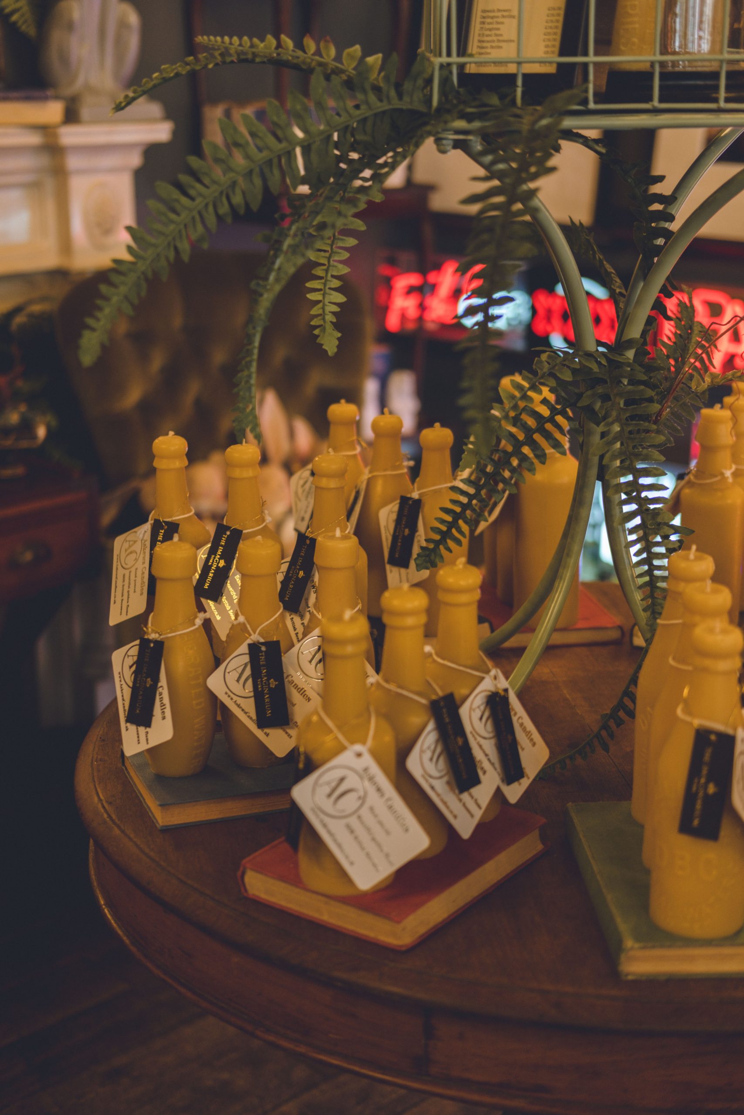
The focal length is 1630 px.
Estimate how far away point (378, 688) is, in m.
1.053
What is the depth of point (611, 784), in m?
1.226
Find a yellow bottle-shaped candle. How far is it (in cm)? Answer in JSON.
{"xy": [677, 681], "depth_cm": 103.2}
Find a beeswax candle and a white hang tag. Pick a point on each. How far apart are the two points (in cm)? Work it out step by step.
Beeswax candle: pixel (330, 745), depth ≈ 101.0 cm
White hang tag: pixel (360, 816), depth ≈ 100.1 cm
Offset in the image plane ≈ 4.7 cm
Depth offset = 101.0 - 100.1 = 0.9 cm
Straight-line distance = sqrt(offset in the image plane^2 + depth offset^2) = sqrt(4.7^2 + 0.9^2) = 4.8 cm
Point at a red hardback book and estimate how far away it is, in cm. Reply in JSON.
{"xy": [409, 884], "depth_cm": 104.3}
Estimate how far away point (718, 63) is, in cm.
107.1
